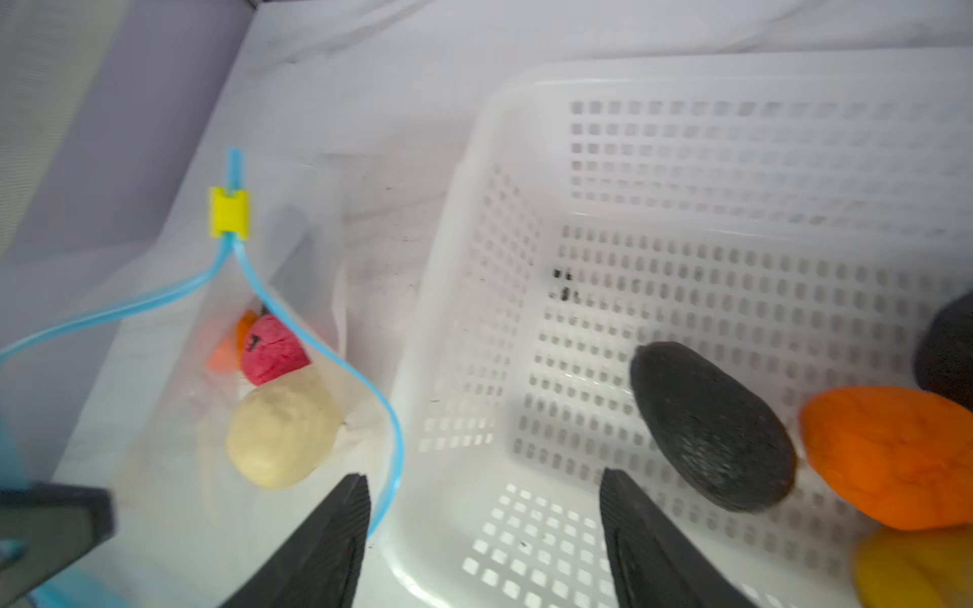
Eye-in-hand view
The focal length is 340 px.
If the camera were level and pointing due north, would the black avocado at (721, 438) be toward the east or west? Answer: East.
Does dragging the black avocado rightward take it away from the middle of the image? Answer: Yes.
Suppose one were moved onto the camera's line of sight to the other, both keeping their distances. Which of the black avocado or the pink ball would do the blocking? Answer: The black avocado.
